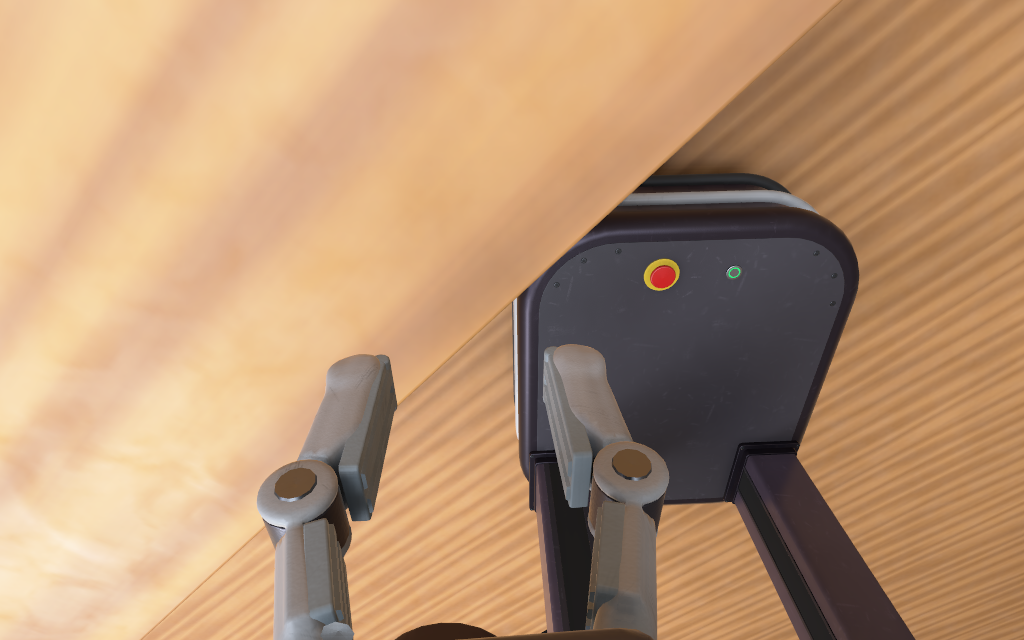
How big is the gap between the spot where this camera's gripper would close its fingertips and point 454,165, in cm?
7.8

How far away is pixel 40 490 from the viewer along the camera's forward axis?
0.23m

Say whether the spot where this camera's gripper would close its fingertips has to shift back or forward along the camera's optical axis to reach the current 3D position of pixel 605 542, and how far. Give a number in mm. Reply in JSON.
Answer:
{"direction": "back", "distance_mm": 38}

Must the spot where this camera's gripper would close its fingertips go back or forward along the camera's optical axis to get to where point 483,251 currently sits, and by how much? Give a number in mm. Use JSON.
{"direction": "forward", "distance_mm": 58}

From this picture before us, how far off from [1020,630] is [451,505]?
2.00 meters

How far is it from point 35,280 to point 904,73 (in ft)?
3.60

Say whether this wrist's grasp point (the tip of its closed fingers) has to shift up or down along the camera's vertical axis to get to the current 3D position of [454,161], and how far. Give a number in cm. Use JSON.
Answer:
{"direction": "up", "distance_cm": 6.6}

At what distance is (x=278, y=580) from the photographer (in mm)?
80

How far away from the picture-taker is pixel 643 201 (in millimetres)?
751

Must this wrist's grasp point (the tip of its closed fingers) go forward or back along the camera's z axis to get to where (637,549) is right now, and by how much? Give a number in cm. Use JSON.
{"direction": "back", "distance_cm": 3.9}

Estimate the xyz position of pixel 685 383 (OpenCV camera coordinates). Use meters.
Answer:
(0.266, 0.097, 0.820)

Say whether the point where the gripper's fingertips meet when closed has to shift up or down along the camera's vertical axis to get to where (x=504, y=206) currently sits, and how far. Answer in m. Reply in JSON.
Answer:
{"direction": "up", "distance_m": 0.054}

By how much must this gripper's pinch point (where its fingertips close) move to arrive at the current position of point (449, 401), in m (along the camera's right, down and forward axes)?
(-0.127, 0.160, 1.054)

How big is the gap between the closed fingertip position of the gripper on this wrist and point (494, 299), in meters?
0.07

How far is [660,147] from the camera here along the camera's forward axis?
16.1cm

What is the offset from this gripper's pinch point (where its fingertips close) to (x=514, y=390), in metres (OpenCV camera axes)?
(0.014, 0.118, 0.915)

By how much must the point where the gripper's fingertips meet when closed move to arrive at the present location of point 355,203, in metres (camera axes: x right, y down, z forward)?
(-0.039, -0.055, 0.048)

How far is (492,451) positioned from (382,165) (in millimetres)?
1155

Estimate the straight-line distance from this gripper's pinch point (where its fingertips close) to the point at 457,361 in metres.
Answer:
1.00

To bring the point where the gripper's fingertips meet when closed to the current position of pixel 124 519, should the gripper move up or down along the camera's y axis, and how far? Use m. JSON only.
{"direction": "down", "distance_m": 0.071}
